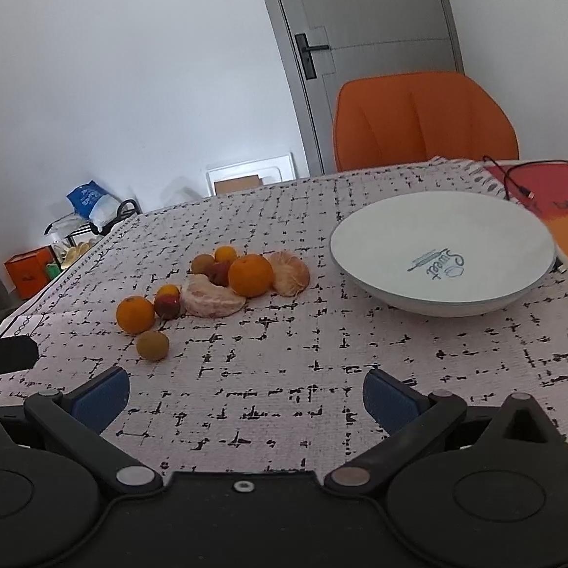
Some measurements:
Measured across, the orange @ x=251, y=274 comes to 4.3 cm.
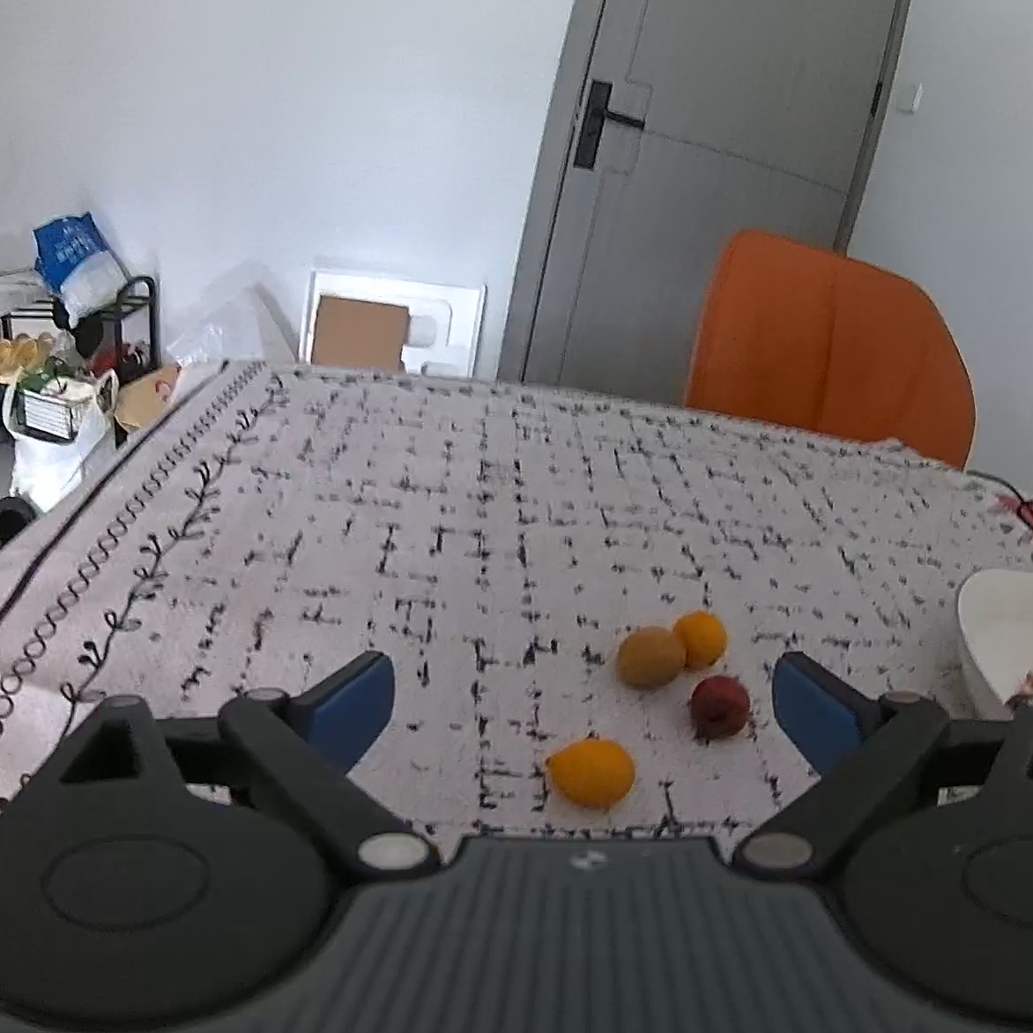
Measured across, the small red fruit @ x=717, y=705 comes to 2.4 cm.
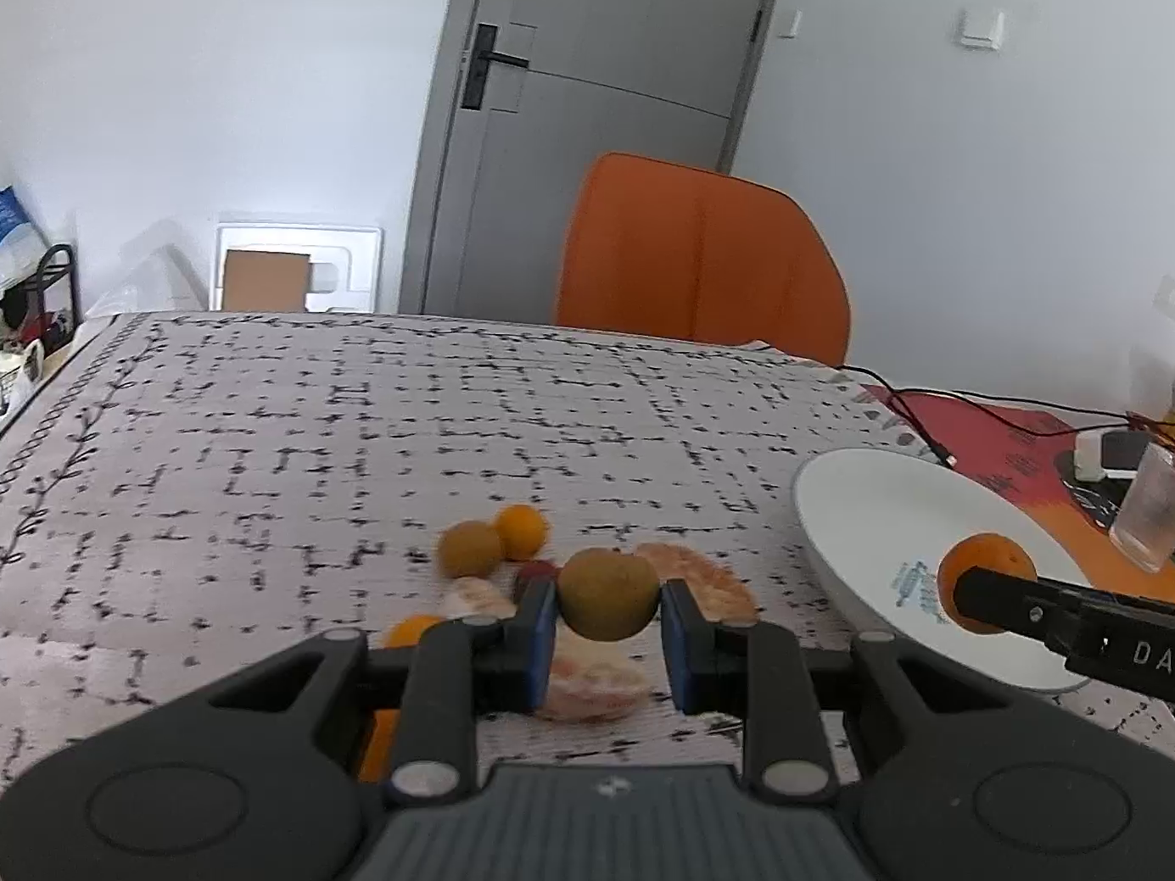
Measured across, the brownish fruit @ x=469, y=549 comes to 2.7 cm.
